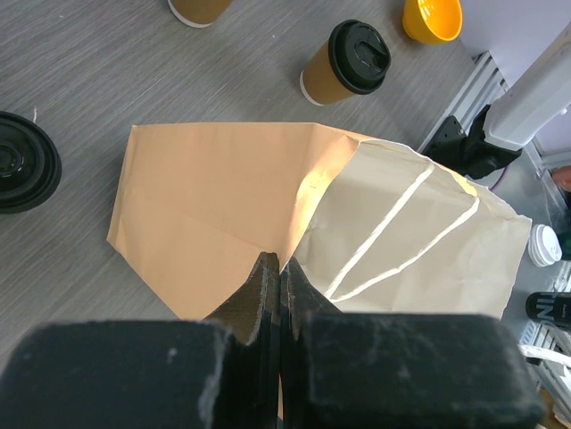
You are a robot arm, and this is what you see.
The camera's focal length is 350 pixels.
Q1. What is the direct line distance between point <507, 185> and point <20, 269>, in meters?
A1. around 0.837 m

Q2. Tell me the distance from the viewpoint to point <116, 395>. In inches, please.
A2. around 1.2 in

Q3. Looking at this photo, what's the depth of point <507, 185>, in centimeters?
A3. around 73.7 cm

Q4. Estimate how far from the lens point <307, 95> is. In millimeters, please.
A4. around 495 mm

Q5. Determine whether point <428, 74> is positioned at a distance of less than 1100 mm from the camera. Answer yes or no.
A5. yes

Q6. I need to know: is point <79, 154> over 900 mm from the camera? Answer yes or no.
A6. no

